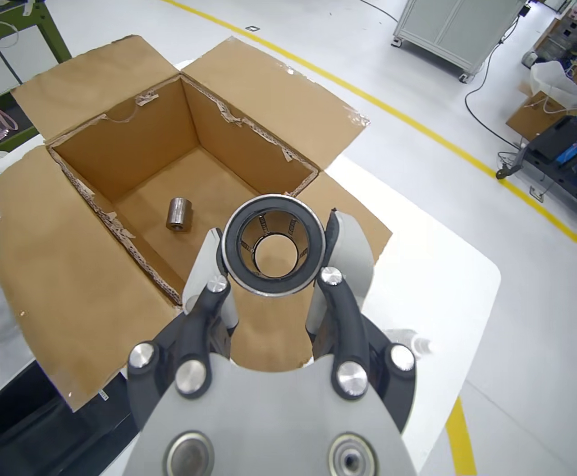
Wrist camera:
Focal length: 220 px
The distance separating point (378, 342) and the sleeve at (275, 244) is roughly 6.5 inches.
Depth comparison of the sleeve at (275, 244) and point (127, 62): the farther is point (127, 62).
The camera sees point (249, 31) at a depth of 79.3 inches.
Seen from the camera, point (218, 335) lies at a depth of 3.2 inches.
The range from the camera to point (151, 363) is 2.6 inches.
